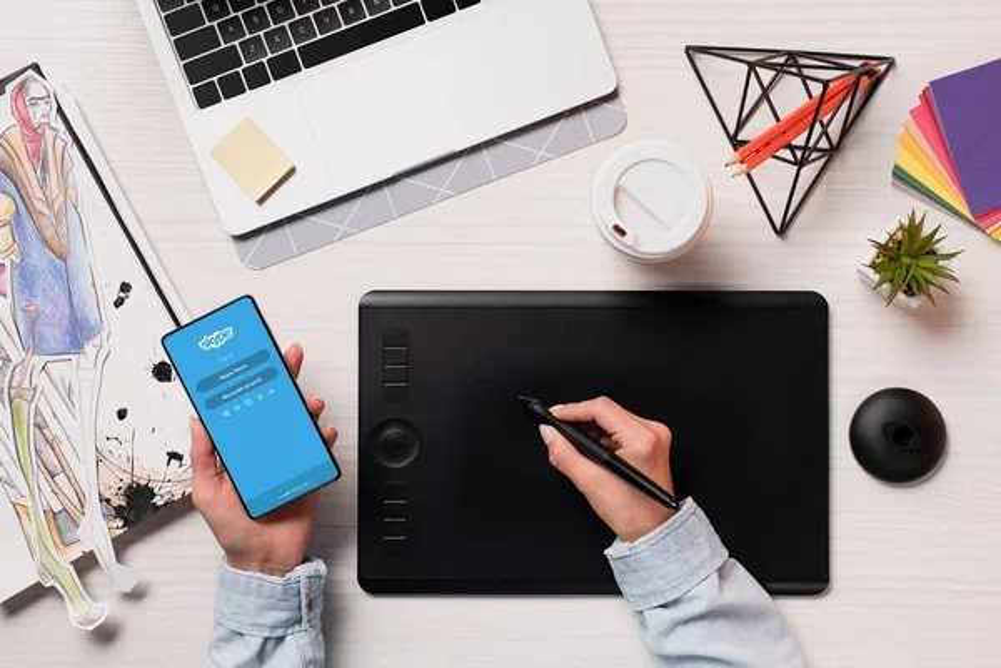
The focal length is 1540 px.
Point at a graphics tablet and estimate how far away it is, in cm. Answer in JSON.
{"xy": [579, 349], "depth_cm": 123.3}
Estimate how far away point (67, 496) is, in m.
1.231
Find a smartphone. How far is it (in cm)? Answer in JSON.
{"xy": [251, 406], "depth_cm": 114.7}
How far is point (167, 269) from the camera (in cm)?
123.7
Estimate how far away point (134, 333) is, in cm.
122.9
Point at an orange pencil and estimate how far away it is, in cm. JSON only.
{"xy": [788, 122], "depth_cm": 116.7}
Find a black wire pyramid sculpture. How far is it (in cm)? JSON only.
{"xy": [771, 109], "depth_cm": 122.3}
